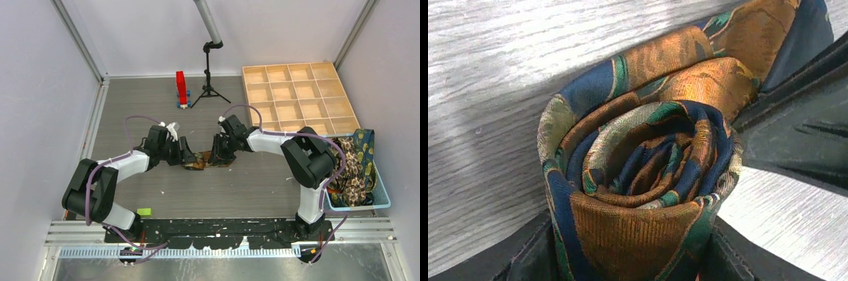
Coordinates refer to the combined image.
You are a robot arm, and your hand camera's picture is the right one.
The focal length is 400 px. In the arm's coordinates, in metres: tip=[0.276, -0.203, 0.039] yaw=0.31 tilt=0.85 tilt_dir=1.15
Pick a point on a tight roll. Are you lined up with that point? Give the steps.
Tight roll: pixel (641, 174)
Spot straight below the gripper: (591, 195)
Offset right in the picture ≈ -0.009 m (as if seen from straight overhead; perspective puts the point's pixel right of the landing spot)
Offset up in the picture ≈ 0.022 m
Picture right, in the arm's axes = (cos(yaw), sin(yaw)) = (cos(0.31), sin(0.31)) = (0.952, 0.305)
Picture up, in the arm's axes = (-sin(yaw), cos(yaw)) = (-0.305, 0.952)
Move = offset right · picture right + offset up · picture up = -0.009 · (0.952, 0.305) + 0.022 · (-0.305, 0.952) = (-0.015, 0.018) m
Goal = tip + move = (0.276, -0.203) + (-0.015, 0.018) = (0.261, -0.185) m
Length of the move = √((-0.015)² + 0.018²) = 0.023 m
Lined up (within 0.02 m)? 0.023 ≥ 0.02, so no
